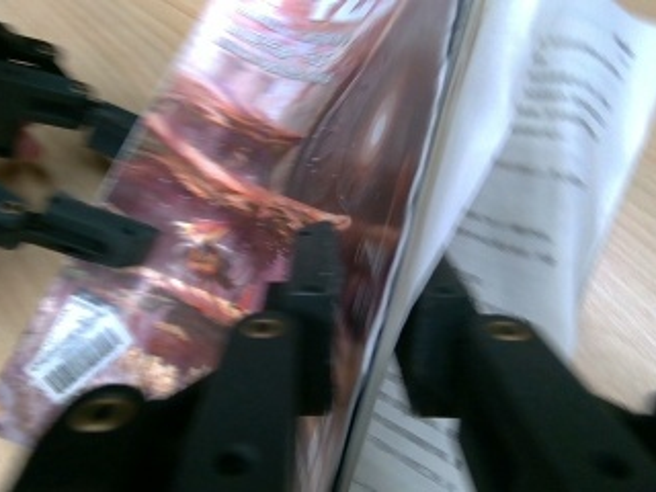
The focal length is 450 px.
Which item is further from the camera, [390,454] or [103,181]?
[103,181]

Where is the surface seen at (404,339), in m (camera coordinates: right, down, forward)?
(0.014, 0.017, 0.082)

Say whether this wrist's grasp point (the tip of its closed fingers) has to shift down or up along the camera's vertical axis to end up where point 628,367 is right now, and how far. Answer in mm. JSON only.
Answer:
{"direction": "down", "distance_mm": 36}

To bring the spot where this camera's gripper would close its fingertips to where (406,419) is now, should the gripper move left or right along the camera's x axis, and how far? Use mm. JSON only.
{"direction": "right", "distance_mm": 21}

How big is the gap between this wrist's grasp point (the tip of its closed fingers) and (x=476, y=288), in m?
0.077

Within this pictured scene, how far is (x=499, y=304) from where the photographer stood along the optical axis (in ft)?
0.549

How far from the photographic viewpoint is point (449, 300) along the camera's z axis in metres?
0.077

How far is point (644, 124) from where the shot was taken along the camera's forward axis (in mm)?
176

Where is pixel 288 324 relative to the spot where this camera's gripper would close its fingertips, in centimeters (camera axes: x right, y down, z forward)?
(-1.4, 0.6, -4.1)

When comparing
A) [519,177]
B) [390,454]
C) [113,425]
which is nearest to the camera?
[113,425]

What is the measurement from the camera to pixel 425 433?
15.8cm

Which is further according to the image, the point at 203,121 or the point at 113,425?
the point at 203,121

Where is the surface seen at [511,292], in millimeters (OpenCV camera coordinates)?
(69, 17, 168)

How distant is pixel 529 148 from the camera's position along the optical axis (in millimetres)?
182

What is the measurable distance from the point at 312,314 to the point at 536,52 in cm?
17.7

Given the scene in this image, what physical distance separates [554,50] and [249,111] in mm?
135

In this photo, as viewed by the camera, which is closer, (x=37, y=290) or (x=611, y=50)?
(x=611, y=50)

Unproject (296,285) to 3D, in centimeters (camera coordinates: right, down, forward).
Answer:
(-0.6, 0.7, 8.1)

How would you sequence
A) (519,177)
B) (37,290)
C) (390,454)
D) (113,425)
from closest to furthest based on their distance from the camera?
1. (113,425)
2. (390,454)
3. (519,177)
4. (37,290)

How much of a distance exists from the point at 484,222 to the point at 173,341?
0.433 feet

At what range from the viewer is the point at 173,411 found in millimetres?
61

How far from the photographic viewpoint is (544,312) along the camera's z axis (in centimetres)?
16.3

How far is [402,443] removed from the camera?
0.522 feet

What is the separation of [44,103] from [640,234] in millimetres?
237

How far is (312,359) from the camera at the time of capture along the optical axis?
7.7 cm

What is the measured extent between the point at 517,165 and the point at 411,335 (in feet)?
0.422

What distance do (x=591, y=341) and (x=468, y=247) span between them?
2.11 inches
